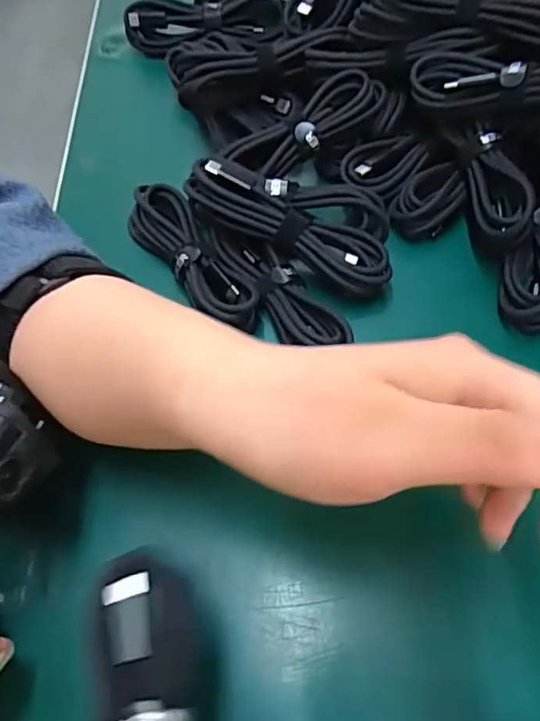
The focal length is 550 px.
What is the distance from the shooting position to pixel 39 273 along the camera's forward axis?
0.732 ft

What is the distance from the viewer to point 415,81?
31.1 cm

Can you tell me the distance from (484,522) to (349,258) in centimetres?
16.2

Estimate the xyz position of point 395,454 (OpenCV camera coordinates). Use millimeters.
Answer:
(31, 23, 130)

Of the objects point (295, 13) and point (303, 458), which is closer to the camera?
point (303, 458)

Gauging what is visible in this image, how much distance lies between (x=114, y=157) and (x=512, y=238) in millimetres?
258

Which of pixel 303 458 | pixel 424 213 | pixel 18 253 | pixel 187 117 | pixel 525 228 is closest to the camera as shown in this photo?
pixel 303 458

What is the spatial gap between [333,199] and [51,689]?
0.266 meters

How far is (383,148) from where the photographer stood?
1.066 ft

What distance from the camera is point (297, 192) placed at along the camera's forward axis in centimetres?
31.0

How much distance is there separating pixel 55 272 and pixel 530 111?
0.811 ft

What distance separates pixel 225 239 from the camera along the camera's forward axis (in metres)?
0.311

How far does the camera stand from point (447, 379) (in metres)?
0.140

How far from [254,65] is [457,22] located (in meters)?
0.120

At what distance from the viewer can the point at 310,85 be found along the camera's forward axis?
343mm

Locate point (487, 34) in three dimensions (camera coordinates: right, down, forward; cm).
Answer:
(12.4, -18.3, 31.0)

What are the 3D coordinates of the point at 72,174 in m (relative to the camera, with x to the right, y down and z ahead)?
(-0.123, -0.117, 0.370)

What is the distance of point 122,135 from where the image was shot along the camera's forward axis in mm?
391

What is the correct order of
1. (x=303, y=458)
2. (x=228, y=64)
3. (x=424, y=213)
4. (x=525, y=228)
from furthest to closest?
(x=228, y=64)
(x=424, y=213)
(x=525, y=228)
(x=303, y=458)

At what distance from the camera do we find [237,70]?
1.115 feet

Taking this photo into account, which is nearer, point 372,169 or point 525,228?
point 525,228

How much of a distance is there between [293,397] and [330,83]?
0.253 m
